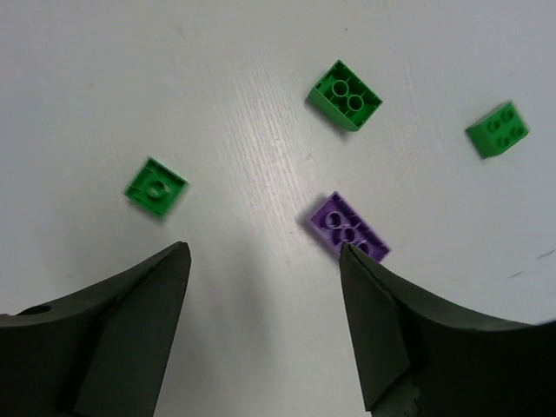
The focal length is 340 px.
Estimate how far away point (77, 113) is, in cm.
24.9
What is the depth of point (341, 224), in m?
0.257
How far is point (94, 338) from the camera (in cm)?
7.4
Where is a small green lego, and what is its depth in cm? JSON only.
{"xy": [155, 188], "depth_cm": 24.0}
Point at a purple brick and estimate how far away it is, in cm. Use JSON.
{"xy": [334, 221], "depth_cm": 26.1}
